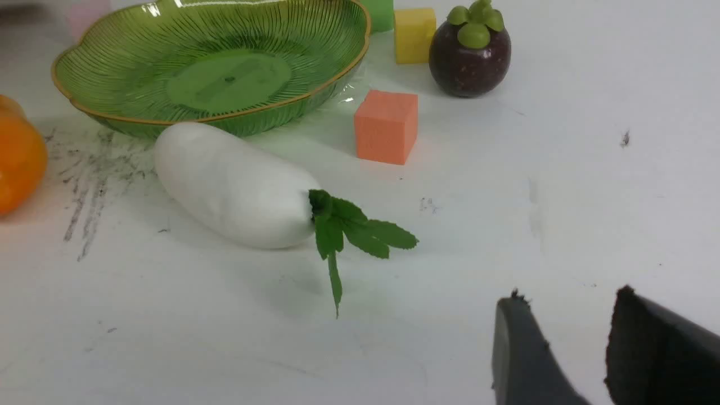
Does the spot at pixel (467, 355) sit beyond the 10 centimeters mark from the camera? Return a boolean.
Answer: true
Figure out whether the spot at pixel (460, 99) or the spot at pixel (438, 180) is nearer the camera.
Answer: the spot at pixel (438, 180)
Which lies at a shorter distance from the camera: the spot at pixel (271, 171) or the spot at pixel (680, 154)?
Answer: the spot at pixel (271, 171)
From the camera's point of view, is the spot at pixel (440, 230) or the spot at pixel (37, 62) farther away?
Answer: the spot at pixel (37, 62)
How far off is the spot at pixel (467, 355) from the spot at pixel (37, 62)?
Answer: 48.8 centimeters
